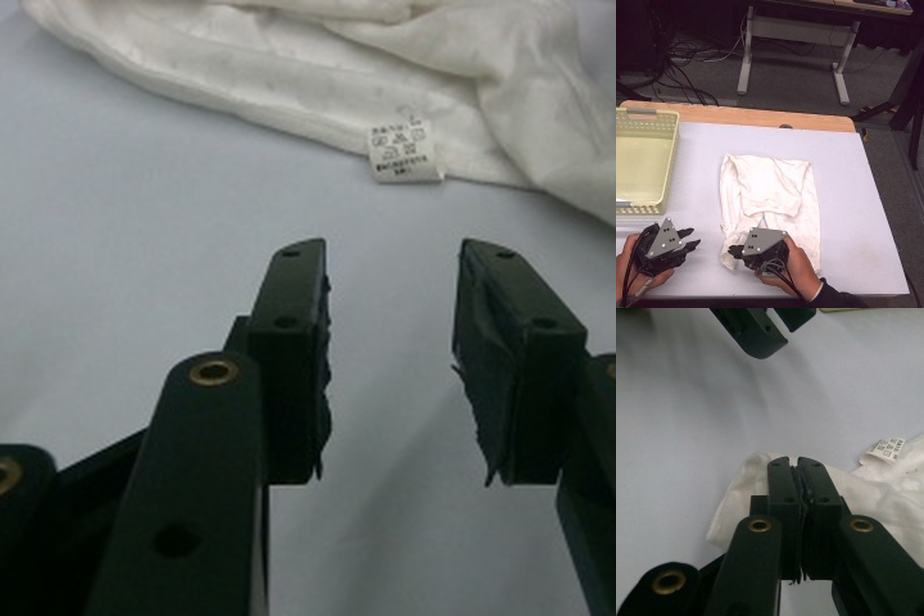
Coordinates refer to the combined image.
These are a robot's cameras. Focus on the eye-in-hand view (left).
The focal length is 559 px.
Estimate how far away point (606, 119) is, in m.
0.165
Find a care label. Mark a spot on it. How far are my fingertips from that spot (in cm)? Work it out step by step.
Where the fingertips would meet: pixel (378, 284), depth ≈ 10.8 cm
Care label: pixel (401, 149), depth ≈ 17.7 cm
Ahead = object depth − fingertip depth = 17.7 − 10.8 = 6.9 cm
Right of the fingertips ≈ 1.0 cm
Down from the fingertips ≈ -4.6 cm
Total distance = √(ahead² + right² + down²) = √(6.9² + 1.0² + (-4.6)²) = 8.4 cm
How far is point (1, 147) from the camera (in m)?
0.213
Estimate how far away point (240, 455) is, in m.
0.060
